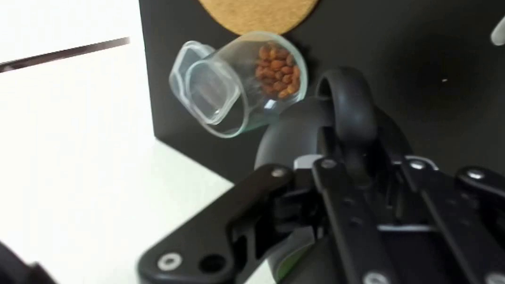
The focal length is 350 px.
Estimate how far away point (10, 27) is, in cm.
72.8
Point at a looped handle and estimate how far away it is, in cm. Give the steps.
Location: (344, 87)
Edges: (334, 115), (371, 96)
Size in pixels = sqrt((371 - 334)**2 + (115 - 96)**2) = 42 px
Physical size ~ 1.9 cm
Distance = focal length * physical size / size in pixels = 350 * 1.9 / 42 = 15.8 cm
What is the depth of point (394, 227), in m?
0.099
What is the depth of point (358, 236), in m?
0.084
